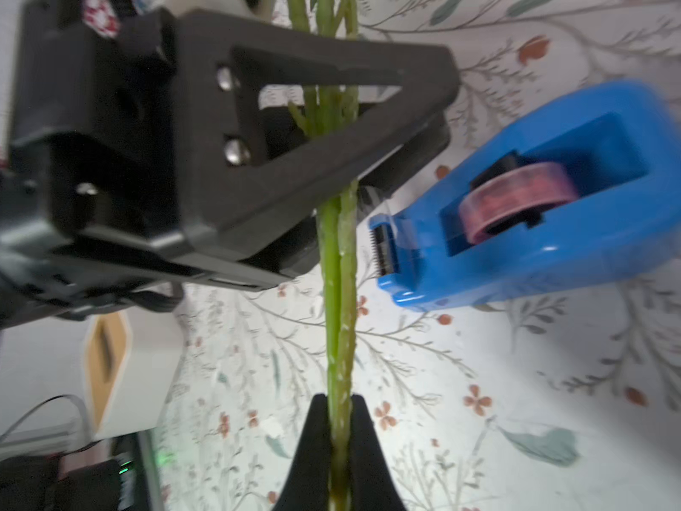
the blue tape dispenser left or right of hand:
Right.
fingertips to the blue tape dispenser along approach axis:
2.8 centimeters.
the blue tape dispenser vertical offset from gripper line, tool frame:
6.0 centimeters up.
